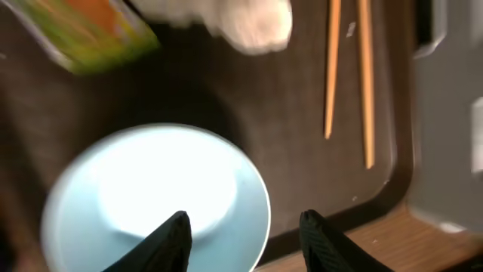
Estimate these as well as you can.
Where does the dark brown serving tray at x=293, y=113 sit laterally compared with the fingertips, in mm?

41 mm right

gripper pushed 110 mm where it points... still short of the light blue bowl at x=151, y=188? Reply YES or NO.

NO

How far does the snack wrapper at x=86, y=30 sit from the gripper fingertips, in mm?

about 142 mm

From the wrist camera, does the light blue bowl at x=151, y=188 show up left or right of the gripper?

left

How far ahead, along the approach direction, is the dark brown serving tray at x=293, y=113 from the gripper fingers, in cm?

about 11.3 cm

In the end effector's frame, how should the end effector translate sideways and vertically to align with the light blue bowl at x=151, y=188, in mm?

65 mm left, 39 mm down

